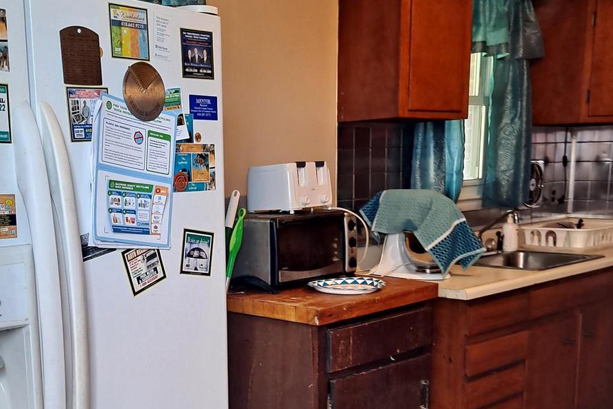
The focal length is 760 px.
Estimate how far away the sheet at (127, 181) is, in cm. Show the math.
Opposite edges: (121, 98), (117, 249)
True span ≈ 30.6 cm
Span in pixels = sqrt((121 - 117)^2 + (249 - 98)^2) = 151 px
Depth = focal length * true span / span in pixels = 760 * 30.6 / 151 = 154.0 cm
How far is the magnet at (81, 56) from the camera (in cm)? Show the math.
Opposite edges: (81, 27), (81, 86)
True span ≈ 11.0 cm
Span in pixels = 86 - 27 = 59 px
Depth = focal length * true span / span in pixels = 760 * 11.0 / 59 = 141.7 cm
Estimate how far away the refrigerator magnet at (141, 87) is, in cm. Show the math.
Opposite edges: (143, 61), (143, 122)
True span ≈ 12.3 cm
Span in pixels = 122 - 61 = 61 px
Depth = focal length * true span / span in pixels = 760 * 12.3 / 61 = 153.2 cm
